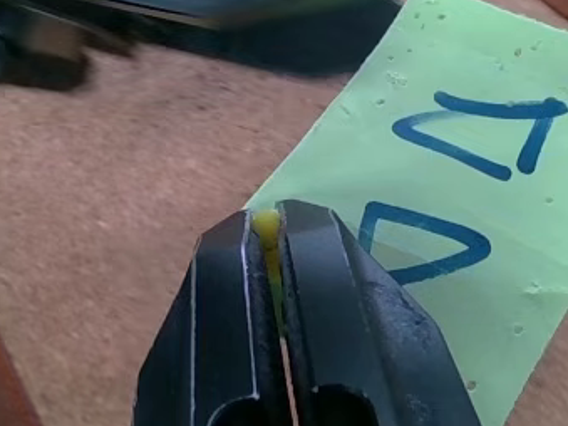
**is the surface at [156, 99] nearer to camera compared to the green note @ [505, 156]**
Nope.

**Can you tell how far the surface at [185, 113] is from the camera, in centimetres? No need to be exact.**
Depth: 25 cm.

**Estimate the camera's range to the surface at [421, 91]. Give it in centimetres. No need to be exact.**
I'd say 12 cm.

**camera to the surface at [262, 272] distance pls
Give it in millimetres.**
Roughly 87 mm from the viewpoint.

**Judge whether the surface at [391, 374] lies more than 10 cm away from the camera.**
Nope.

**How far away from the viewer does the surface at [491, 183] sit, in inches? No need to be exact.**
It's 5 in away.

